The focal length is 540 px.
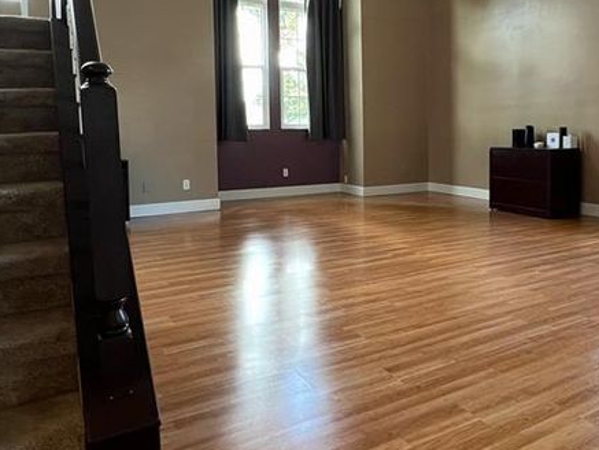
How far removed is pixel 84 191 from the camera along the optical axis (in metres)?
2.19

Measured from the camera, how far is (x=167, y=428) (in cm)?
203

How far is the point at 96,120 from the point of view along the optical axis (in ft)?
5.13

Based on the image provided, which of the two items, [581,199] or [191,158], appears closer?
[581,199]

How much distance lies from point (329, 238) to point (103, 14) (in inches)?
138

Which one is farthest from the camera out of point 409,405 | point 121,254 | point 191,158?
point 191,158

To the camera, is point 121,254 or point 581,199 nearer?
point 121,254

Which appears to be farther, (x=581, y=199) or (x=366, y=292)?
(x=581, y=199)

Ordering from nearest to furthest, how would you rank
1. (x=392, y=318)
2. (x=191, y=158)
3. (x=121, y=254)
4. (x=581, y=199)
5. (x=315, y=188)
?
(x=121, y=254) < (x=392, y=318) < (x=581, y=199) < (x=191, y=158) < (x=315, y=188)

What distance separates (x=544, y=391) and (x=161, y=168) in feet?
17.3

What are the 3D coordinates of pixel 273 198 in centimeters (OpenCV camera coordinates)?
(-30, -44, 792)

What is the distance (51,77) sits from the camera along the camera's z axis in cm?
317

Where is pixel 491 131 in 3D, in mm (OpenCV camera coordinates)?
(2656, -1303, 6914)

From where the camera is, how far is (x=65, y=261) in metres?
2.09

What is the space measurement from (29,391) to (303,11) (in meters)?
6.92

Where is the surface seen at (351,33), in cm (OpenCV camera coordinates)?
(81, -290, 773)

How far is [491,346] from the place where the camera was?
2.46 meters

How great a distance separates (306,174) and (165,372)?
5995 millimetres

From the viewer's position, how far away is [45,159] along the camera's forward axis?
99.2 inches

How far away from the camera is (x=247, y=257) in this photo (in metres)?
4.38

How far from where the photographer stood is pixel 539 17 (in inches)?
232

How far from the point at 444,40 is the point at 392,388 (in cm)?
668

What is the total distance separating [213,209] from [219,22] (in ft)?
8.08
